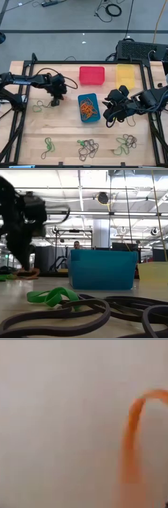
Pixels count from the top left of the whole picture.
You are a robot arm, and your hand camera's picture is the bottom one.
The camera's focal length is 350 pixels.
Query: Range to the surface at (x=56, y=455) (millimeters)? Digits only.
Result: 142
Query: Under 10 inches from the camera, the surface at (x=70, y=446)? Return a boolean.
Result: True
